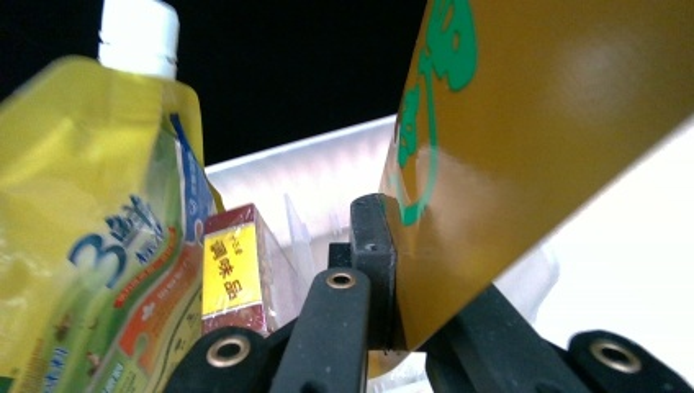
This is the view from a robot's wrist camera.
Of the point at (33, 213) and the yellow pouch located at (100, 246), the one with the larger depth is the yellow pouch located at (100, 246).
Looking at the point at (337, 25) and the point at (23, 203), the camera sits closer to the point at (23, 203).
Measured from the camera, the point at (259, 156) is 8.9 inches away.
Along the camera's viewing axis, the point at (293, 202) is 10.1 inches out.
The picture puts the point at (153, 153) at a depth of 4.9 inches.
